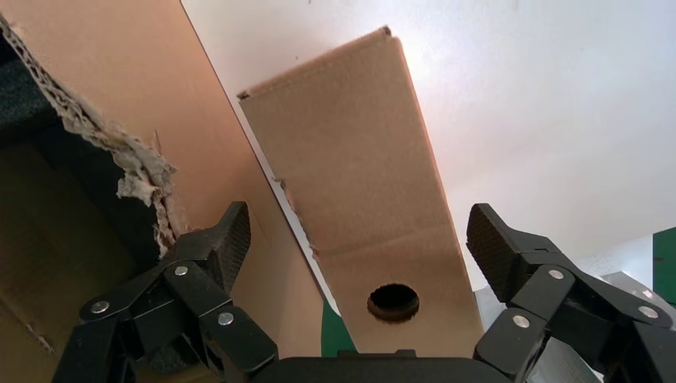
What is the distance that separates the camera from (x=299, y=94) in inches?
4.00

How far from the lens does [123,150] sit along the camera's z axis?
0.157 meters

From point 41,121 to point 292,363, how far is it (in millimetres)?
389

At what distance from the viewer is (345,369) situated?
7.1cm

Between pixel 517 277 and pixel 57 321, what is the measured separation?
1.645 ft

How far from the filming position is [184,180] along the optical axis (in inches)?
7.64

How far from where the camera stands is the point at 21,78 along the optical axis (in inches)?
11.10

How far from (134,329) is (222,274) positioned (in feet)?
0.107

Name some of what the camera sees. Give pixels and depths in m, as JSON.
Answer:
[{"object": "small box", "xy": [359, 183], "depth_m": 0.113}]

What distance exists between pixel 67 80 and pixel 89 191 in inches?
15.33

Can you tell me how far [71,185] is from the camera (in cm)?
44.7

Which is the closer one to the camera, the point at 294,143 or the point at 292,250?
the point at 294,143

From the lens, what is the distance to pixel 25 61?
12.8 centimetres

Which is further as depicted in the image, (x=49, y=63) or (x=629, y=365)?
(x=49, y=63)

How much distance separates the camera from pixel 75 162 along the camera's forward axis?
1.393 feet

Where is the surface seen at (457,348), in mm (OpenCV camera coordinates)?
(48, 62, 140)

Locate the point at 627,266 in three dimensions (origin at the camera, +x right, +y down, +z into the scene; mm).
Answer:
(641, 158, 762)

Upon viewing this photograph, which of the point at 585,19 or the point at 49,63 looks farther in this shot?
the point at 585,19
